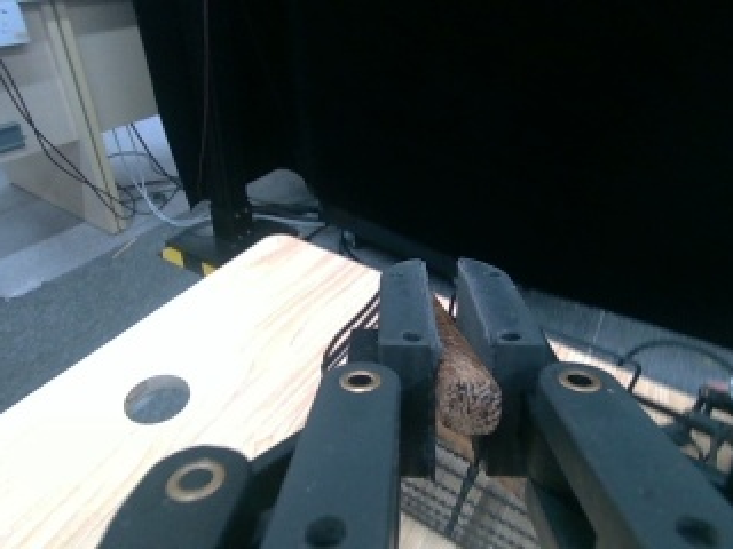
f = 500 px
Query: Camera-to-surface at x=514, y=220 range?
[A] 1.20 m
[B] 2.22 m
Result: A
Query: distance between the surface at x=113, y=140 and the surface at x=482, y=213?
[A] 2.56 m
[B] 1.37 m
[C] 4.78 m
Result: B
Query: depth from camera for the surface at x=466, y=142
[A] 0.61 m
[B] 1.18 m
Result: B
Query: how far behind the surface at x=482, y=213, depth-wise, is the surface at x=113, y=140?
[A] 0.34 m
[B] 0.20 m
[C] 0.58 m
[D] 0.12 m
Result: C
